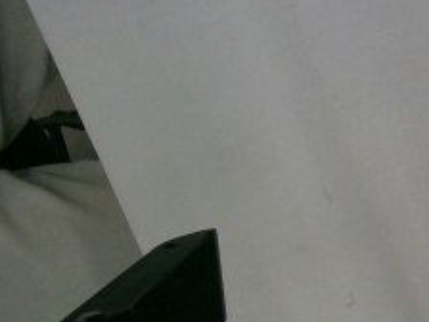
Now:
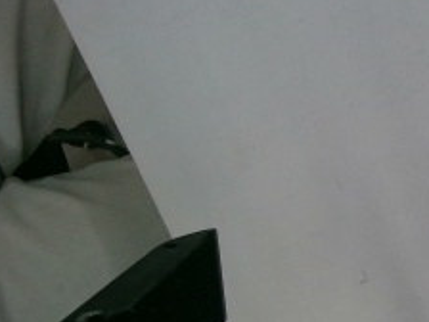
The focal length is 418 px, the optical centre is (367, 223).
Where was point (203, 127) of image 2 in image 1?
[178, 124]
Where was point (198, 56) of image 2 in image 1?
[174, 43]
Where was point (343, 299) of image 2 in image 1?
out of view
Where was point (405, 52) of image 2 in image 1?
[408, 47]
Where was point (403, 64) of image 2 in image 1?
[406, 60]
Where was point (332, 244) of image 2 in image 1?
[317, 261]
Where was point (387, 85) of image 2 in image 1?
[387, 83]
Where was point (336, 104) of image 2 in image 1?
[328, 103]
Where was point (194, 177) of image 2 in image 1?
[166, 179]
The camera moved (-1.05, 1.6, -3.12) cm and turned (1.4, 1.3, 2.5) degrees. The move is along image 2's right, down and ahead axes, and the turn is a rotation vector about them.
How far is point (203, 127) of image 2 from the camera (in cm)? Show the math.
Same point in image 1: (178, 124)
Lens distortion: small
Without the rotation = (178, 124) rotated by (-1.4, -1.3, -2.5) degrees = (164, 142)
Shift in x = 164 - 203 = -39 px
Pixels from centre = 164 - 367 = -203 px
Depth = (focal length * move right - pixels from centre * move ahead) / shift = (418 * (-1.05) - (-203) * (-3.12)) / (-39) = (-438.9 - 633.36) / (-39) = -1072.26 / (-39) = 27.5 cm
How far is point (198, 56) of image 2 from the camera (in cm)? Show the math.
Same point in image 1: (174, 43)
Lens distortion: small
Without the rotation = (174, 43) rotated by (-1.4, -1.3, -2.5) degrees = (157, 62)
Shift in x = 157 - 198 = -41 px
Pixels from centre = 157 - 367 = -210 px
Depth = (focal length * move right - pixels from centre * move ahead) / shift = (418 * (-1.05) - (-210) * (-3.12)) / (-41) = (-438.9 - 655.2) / (-41) = -1094.1 / (-41) = 26.7 cm
